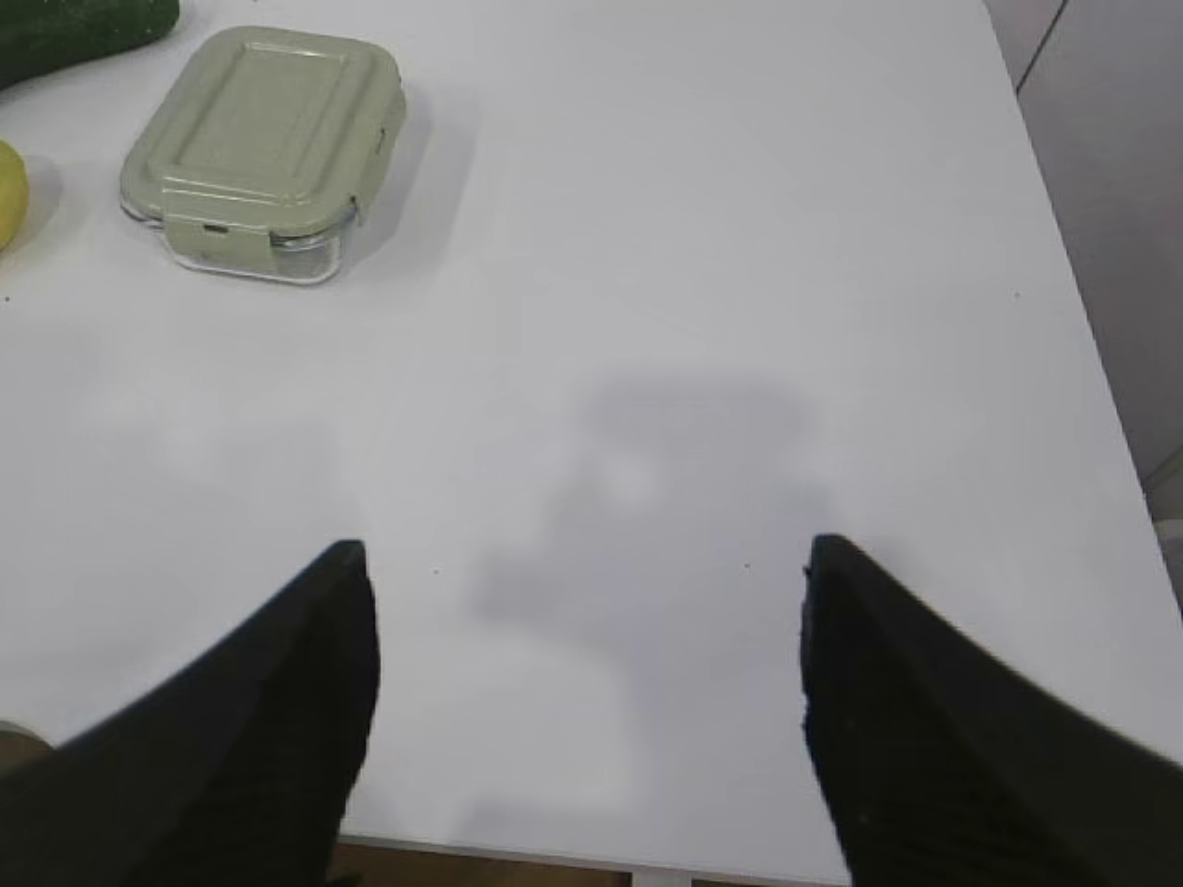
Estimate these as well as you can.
If the cucumber slid sideways at a constant speed, which way, left or right, would get it out of the photo sooner?
left

A card covers exactly one half of the image, left or right. Which half must it be if the lunch box near (265, 150) is hidden?
left

Looking at a transparency of this image from its reverse side, is the cucumber to the right or left?
right

